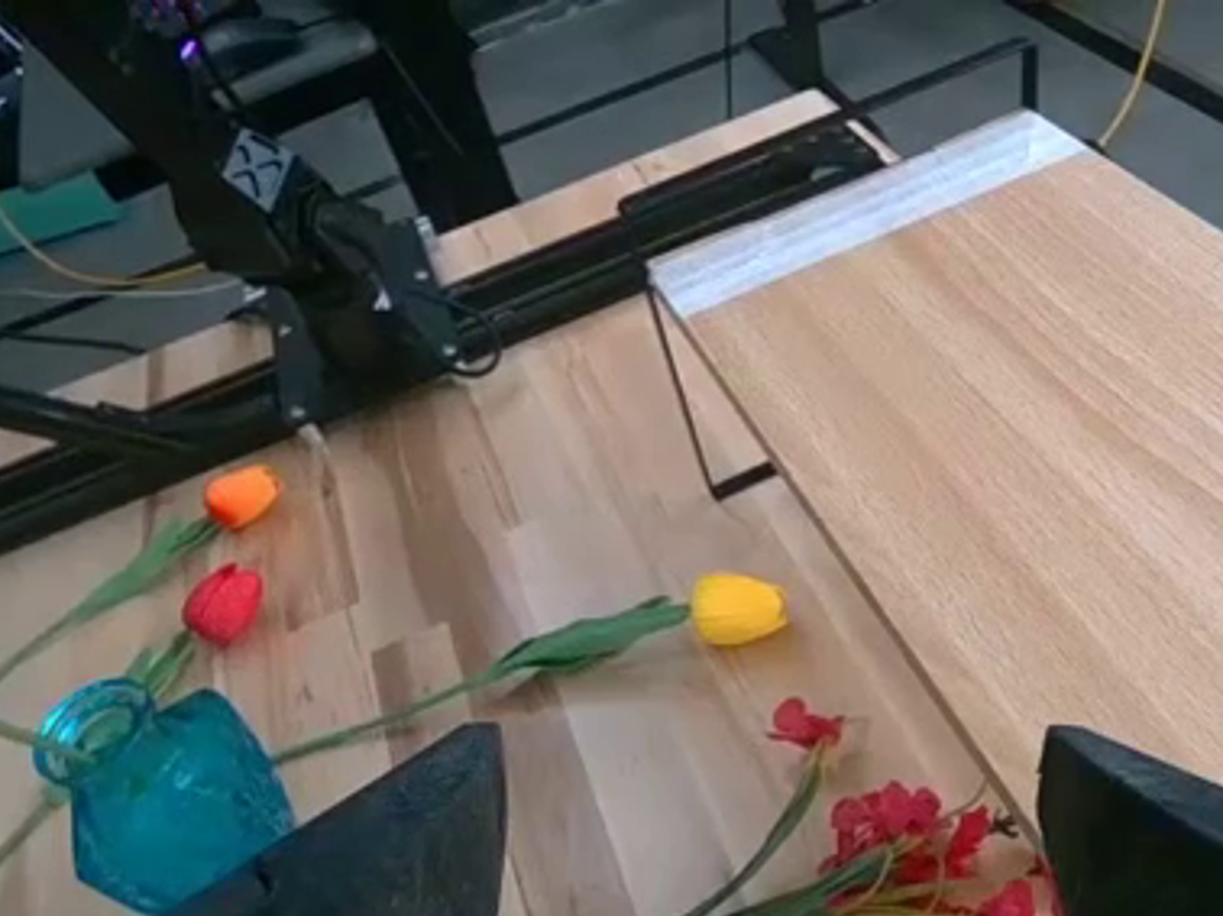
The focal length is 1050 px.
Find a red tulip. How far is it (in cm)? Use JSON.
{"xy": [221, 610], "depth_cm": 57.8}
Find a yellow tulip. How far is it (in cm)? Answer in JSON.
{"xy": [739, 603], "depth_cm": 49.4}
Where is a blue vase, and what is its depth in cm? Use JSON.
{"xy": [176, 791], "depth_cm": 40.7}
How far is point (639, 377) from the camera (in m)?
0.671
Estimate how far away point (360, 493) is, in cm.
65.7
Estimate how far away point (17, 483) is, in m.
0.725
